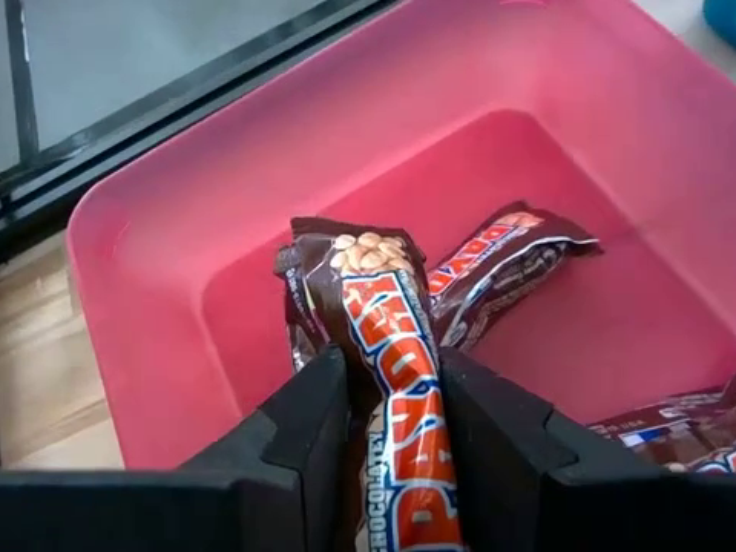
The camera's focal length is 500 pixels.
Please estimate how far the surface at column 624, row 264 lies from the surface at column 40, row 220.
Answer:
Around 26.7 cm.
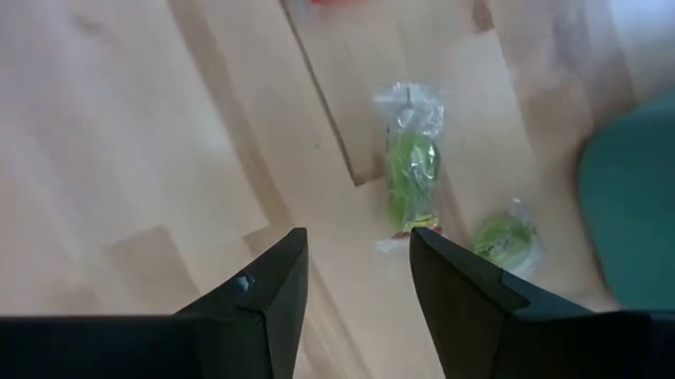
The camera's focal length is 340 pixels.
Please estimate how far the surface at column 492, row 155 lies from the surface at column 330, row 55.
Answer:
Around 9.0 cm.
